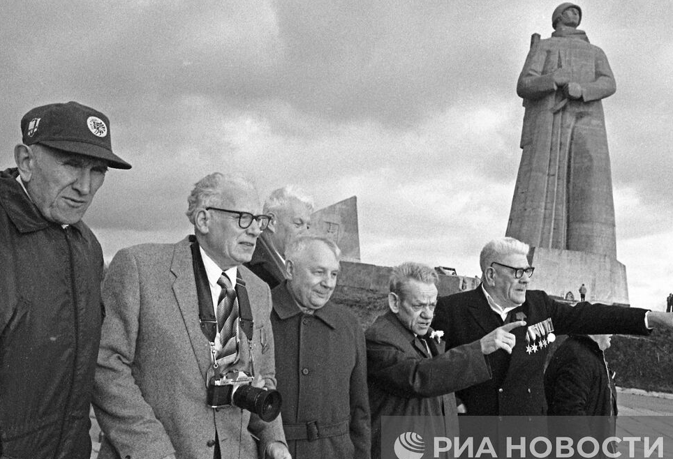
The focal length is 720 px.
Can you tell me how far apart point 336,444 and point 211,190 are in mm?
1119

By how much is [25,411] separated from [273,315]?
1157 millimetres

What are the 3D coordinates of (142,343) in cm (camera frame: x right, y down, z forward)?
(-65, 38, 247)

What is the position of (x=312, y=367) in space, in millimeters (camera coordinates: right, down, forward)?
(-95, 553, 2908)

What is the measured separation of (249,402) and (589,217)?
51.9ft

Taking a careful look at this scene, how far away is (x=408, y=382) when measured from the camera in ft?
10.1

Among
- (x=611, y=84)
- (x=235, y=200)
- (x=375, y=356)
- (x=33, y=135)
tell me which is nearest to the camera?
(x=33, y=135)

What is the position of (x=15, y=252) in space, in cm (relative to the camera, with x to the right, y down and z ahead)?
(-86, 6, 201)

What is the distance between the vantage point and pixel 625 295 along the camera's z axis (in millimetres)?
16808

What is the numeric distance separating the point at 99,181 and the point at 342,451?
4.70ft

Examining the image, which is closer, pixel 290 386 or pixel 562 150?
pixel 290 386

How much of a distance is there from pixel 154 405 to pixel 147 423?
0.48 ft

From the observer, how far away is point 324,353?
2.95 meters

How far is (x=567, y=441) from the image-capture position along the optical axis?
375 centimetres

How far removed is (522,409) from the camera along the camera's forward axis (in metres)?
3.65

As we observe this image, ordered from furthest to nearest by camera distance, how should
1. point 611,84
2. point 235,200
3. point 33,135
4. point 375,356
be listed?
1. point 611,84
2. point 375,356
3. point 235,200
4. point 33,135

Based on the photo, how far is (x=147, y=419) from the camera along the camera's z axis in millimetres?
2304

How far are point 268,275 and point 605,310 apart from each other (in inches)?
73.0

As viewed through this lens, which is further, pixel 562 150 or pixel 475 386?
pixel 562 150

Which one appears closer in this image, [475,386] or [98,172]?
[98,172]

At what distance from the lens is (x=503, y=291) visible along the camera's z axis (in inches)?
148

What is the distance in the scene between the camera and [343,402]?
2957 millimetres

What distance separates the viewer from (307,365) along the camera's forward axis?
2.90 meters
